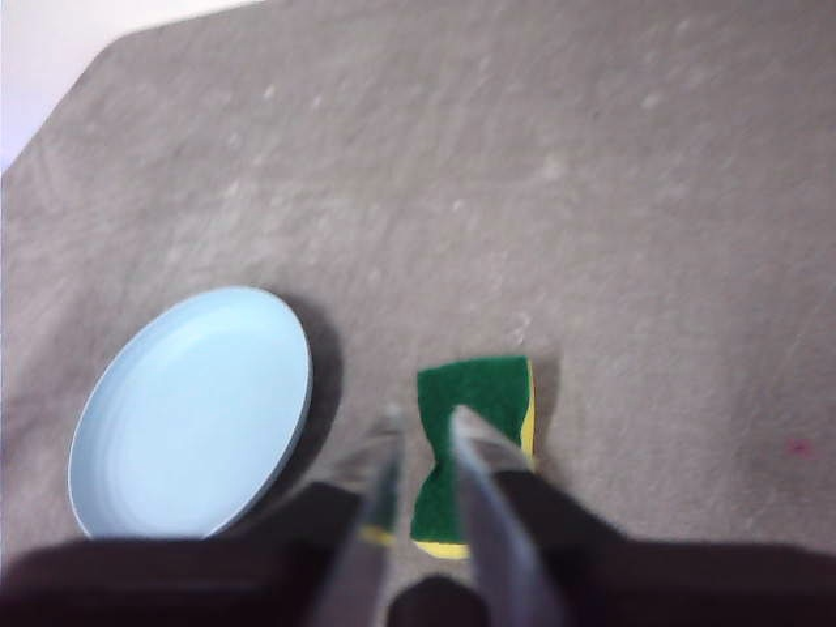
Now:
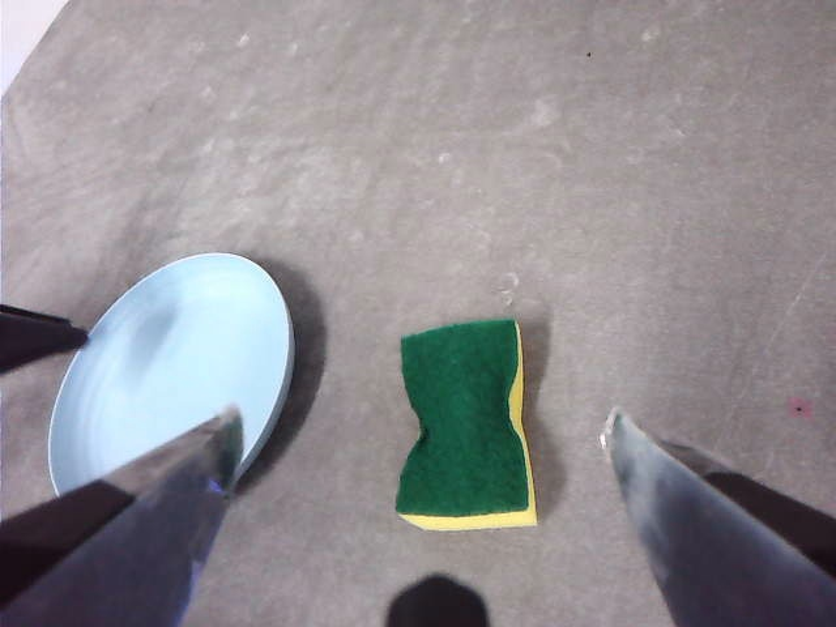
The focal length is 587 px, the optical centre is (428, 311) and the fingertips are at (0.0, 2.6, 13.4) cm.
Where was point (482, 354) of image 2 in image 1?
[495, 389]
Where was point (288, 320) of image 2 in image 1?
[307, 353]
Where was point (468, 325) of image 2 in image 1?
[481, 361]
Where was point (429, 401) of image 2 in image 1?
[443, 433]
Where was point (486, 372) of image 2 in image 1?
[499, 406]
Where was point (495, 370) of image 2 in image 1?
[508, 404]
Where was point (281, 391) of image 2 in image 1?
[299, 420]
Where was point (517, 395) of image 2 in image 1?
[529, 428]
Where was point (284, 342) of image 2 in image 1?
[303, 374]
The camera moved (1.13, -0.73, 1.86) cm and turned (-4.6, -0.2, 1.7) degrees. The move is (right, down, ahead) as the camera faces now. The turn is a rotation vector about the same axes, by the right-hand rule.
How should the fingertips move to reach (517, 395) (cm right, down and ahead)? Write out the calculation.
Match in image 1: (529, 428)
Lens distortion: small
With the camera's turn undone = (529, 428) rotated by (4.6, 0.2, -1.7) degrees = (533, 377)
Parallax in y = 377 - 395 = -18 px
Pixels from centre = 377 - 311 = 66 px
Depth = (focal length * move down - pixels from centre * move ahead) / parallax = (587 * (-0.73) - 66 * 1.86) / (-18) = (-428.51 - 122.76) / (-18) = -551.27 / (-18) = 30.6 cm
Right of the camera = (x - centre x) * depth / focal length = (517 - 428) * 30.6 / 587 = 4.6 cm
Down from the camera = (y - centre y) * depth / focal length = (395 - 311) * 30.6 / 587 = 4.4 cm
From the fingertips = (right, down, depth) - fingertips = (4.6, 4.4, 30.6) - (0.0, 2.6, 13.4) = (4.6, 1.8, 17.2) cm
Is that point where the fingertips would close? no
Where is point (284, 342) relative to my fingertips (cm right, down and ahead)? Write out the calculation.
Match in image 1: (303, 374)
Lens distortion: small
With the camera's turn undone = (303, 374) rotated by (4.6, 0.2, -1.7) degrees = (307, 330)
Parallax in x = 307 - 284 = 23 px
Pixels from centre = 307 - 428 = -121 px
Depth = (focal length * move right - pixels from centre * move ahead) / parallax = (587 * 1.13 - (-121) * 1.86) / 23 = (663.31 - (-225.06)) / 23 = 888.37 / 23 = 38.6 cm
Right of the camera = (x - centre x) * depth / focal length = (284 - 428) * 38.6 / 587 = -9.5 cm
Down from the camera = (y - centre y) * depth / focal length = (342 - 311) * 38.6 / 587 = 2.0 cm
From the fingertips = (right, down, depth) - fingertips = (-9.5, 2.0, 38.6) - (0.0, 2.6, 13.4) = (-9.5, -0.6, 25.2) cm
Is that point where the fingertips would close? no
